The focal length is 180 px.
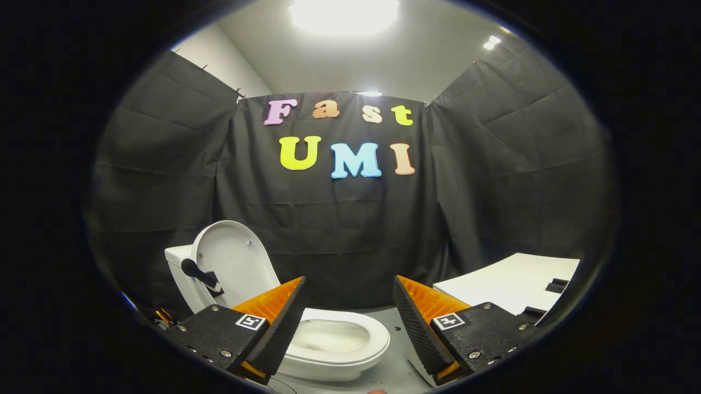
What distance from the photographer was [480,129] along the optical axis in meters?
0.873

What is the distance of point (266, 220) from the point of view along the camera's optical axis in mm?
1070

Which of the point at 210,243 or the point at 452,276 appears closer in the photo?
the point at 210,243

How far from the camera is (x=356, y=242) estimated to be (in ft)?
3.828

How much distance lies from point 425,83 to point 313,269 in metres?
2.967

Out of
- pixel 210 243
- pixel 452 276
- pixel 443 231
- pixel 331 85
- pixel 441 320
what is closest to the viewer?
pixel 441 320

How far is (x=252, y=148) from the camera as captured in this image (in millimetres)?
1104

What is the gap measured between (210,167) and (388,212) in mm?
1344

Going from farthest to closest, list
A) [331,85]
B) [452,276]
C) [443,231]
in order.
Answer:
1. [331,85]
2. [443,231]
3. [452,276]

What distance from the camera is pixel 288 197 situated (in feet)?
3.680

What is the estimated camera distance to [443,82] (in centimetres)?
180.9

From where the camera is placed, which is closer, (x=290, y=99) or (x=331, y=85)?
(x=290, y=99)

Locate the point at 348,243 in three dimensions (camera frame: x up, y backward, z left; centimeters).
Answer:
(-29.8, -115.5, 5.7)

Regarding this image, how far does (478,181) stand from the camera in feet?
3.003

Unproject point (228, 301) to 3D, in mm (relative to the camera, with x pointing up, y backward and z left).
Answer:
(-321, -337, 369)

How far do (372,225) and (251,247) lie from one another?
827 mm

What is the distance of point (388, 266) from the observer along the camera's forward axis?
119.1 cm

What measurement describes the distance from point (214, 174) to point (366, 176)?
1119 mm

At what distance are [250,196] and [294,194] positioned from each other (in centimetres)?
31.5

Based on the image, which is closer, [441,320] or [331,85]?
[441,320]

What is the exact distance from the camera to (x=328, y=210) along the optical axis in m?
1.162

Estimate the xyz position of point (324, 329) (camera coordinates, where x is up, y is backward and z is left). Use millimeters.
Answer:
(-501, -469, 114)

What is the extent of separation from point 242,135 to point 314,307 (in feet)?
5.180
